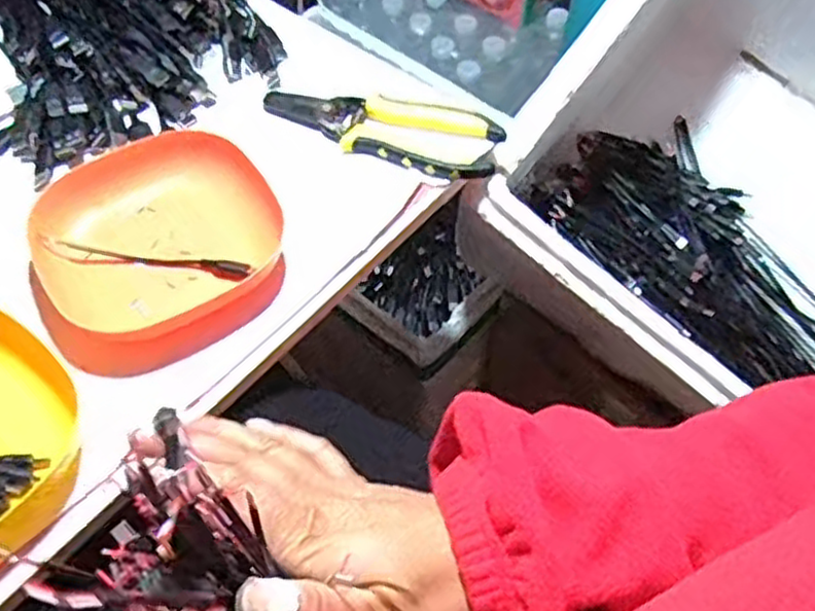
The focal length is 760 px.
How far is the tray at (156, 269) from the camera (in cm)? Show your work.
Opposite edges: (29, 253), (283, 253)
True size: about 15.5 cm
Apparent size = 283 - 29 = 254 px
Distance from the camera = focal length * true size / apparent size = 760 * 15.5 / 254 = 46.4 cm
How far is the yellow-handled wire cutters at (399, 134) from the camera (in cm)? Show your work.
Opposite edges: (263, 106), (492, 152)
True size: about 16.1 cm
Apparent size = sqrt((492 - 263)^2 + (152 - 106)^2) = 234 px
Distance from the camera = focal length * true size / apparent size = 760 * 16.1 / 234 = 52.3 cm
